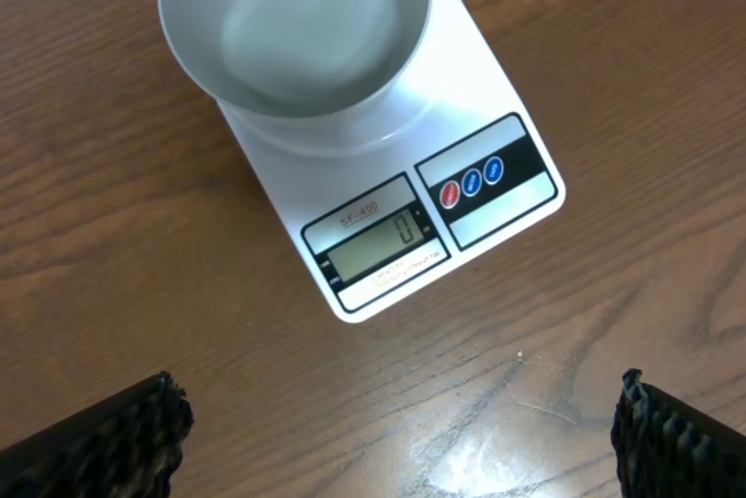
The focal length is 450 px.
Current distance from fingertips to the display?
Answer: about 16.2cm
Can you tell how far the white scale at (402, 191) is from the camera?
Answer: about 25.1cm
